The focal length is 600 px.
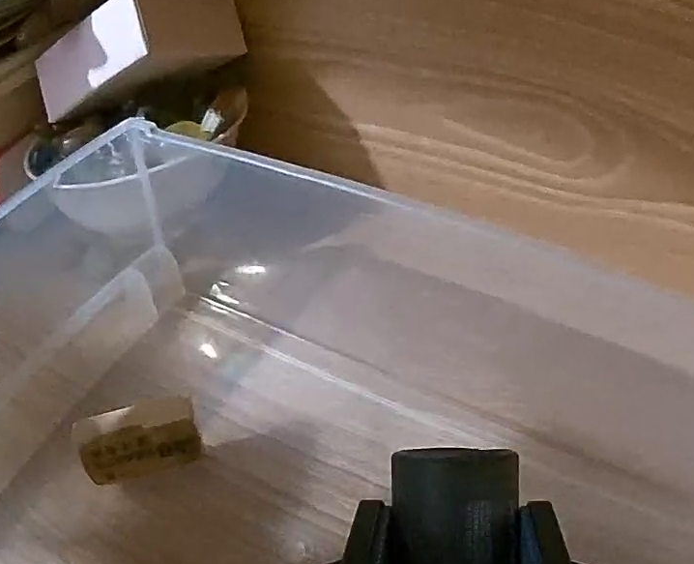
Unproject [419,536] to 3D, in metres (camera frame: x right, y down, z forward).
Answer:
(0.012, 0.047, 0.102)

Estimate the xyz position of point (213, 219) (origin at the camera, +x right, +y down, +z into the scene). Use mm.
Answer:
(-49, -24, 214)

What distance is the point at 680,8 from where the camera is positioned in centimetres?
17.9

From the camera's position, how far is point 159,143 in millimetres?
204

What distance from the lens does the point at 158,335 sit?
0.771 feet

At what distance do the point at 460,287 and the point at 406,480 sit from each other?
0.08 metres

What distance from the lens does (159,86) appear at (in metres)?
0.26

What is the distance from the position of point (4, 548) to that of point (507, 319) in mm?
184

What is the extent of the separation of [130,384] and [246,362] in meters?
0.05

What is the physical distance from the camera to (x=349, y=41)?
0.840 ft

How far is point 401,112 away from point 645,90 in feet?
0.35

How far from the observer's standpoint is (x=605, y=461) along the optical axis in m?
0.18

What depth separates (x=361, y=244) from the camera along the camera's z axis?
0.601ft

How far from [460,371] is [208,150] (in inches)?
4.48

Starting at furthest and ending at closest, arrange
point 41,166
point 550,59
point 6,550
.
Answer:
point 41,166
point 550,59
point 6,550

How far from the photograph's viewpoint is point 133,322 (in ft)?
0.76

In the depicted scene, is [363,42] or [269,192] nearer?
[269,192]

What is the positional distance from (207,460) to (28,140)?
19.2 centimetres

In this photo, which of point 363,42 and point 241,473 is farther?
point 363,42

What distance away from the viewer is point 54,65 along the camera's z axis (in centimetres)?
23.8

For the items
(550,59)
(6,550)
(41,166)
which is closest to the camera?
(6,550)

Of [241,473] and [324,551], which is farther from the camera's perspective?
[241,473]

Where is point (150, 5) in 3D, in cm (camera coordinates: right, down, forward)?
(-8.4, -11.5, 22.0)
